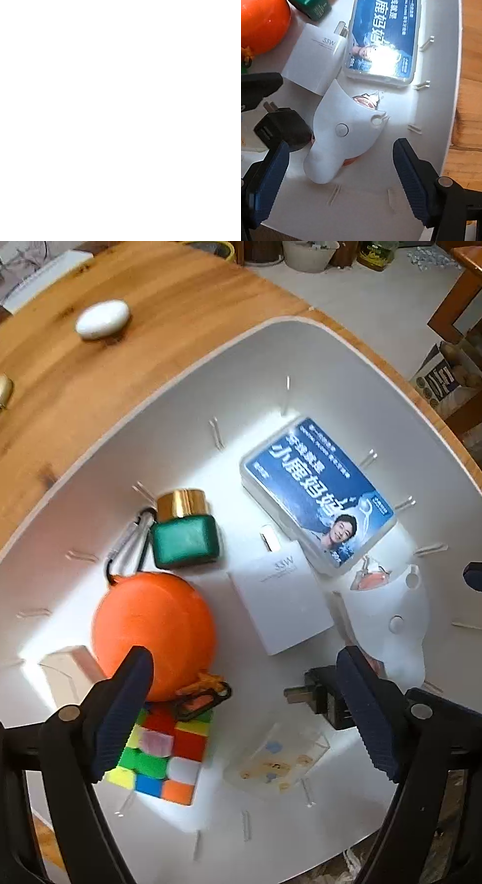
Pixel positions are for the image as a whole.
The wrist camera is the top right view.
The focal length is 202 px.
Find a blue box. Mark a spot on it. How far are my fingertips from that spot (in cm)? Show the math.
Where the fingertips would meet: pixel (343, 146), depth ≈ 12.9 cm
Blue box: pixel (384, 33), depth ≈ 15.4 cm
Ahead = object depth - fingertip depth = 15.4 - 12.9 = 2.5 cm
Right of the fingertips ≈ 3.3 cm
Down from the fingertips ≈ -8.2 cm
Distance = √(ahead² + right² + down²) = √(2.5² + 3.3² + (-8.2)²) = 9.2 cm
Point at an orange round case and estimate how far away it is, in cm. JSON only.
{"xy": [257, 21], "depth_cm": 16.6}
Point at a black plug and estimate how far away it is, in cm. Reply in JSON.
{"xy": [283, 126], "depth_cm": 14.6}
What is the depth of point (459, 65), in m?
0.095
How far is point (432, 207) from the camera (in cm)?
6.3
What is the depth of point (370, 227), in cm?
12.6
